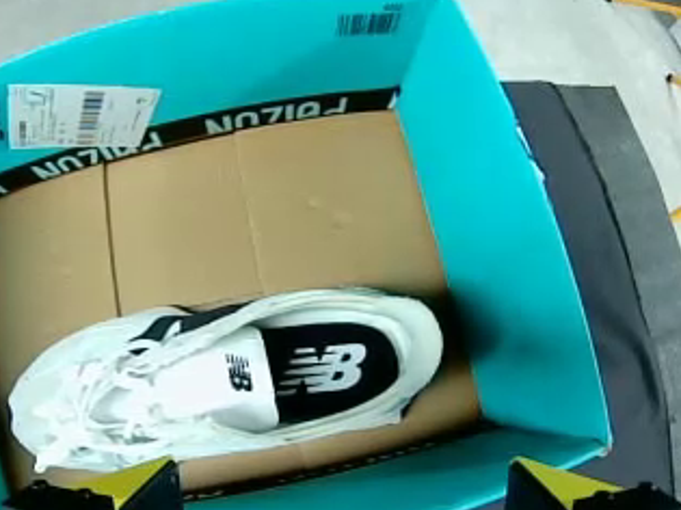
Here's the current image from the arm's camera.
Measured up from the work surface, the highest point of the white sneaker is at eleven centimetres.
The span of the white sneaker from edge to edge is eight centimetres.
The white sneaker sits twenty-three centimetres from the camera.
